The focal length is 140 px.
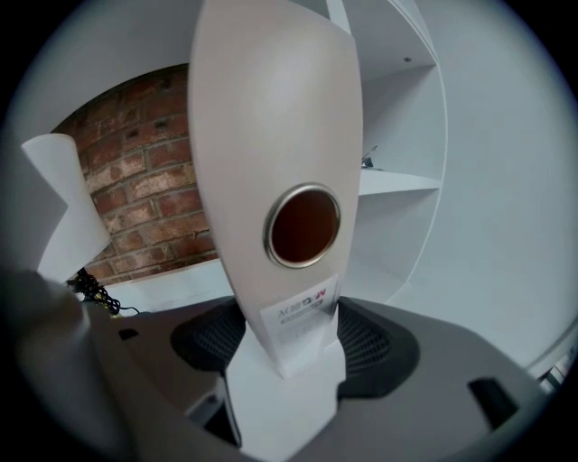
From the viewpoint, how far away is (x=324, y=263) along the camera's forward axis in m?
0.06

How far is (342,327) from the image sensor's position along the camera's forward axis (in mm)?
77

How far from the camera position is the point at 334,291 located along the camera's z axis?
0.08 meters

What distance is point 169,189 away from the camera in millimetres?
248

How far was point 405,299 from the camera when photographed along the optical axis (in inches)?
9.76

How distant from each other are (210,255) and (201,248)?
3.3cm

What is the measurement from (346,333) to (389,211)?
0.31 metres

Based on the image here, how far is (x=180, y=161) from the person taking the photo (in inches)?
9.33

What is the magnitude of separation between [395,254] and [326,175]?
0.36 metres

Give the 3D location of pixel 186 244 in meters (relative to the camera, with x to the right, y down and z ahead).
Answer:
(-0.280, 0.036, 0.311)

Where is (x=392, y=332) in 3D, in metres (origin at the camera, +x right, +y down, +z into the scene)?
(0.041, 0.042, 0.040)

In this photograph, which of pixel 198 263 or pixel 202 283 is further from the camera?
pixel 198 263

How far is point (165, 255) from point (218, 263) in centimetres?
17.3

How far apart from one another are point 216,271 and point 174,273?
9.9cm

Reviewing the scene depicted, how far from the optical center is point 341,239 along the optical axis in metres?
0.07

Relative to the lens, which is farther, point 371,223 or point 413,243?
point 371,223

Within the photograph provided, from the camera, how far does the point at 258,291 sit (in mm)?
51

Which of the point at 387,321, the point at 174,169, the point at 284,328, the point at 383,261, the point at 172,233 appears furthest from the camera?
the point at 383,261

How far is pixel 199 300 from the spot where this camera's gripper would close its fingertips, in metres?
0.30

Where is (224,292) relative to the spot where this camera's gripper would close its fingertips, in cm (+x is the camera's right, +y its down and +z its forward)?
(-15.9, 10.1, 19.5)

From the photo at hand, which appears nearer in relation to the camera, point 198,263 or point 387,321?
point 387,321

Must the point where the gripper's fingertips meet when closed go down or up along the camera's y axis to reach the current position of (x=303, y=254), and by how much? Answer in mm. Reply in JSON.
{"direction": "up", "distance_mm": 43}

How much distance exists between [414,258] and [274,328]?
34.1 centimetres

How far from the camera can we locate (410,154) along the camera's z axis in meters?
0.20

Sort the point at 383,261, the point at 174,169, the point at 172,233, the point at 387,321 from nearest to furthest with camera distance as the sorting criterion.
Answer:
the point at 387,321
the point at 174,169
the point at 172,233
the point at 383,261

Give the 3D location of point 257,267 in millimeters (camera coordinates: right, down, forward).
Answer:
(-12, 13, 47)

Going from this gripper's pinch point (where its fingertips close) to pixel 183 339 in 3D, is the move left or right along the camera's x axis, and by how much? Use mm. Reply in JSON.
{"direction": "left", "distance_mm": 35}
